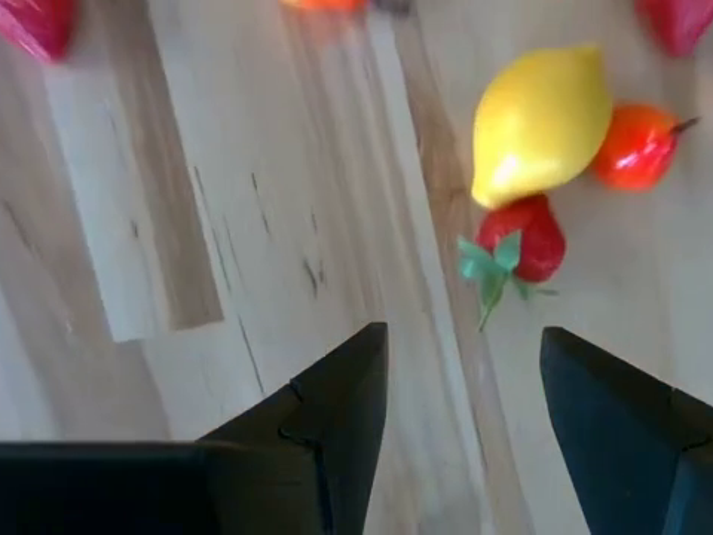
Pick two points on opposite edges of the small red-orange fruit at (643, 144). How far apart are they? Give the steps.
Actual span ≈ 2.9 cm
Endpoints: (625, 189), (658, 108)
Apparent span = √((658 - 625)² + (189 - 108)²) = 87 px
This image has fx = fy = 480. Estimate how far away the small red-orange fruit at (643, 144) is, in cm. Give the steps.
Depth = focal length × actual span / apparent span = 480 × 2.9 / 87 = 16.0 cm
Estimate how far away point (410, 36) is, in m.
0.183
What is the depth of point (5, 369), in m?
0.184
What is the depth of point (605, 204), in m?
0.193
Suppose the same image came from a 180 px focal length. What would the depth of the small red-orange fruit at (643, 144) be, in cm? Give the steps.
Depth = focal length × actual span / apparent span = 180 × 2.9 / 87 = 6.0 cm
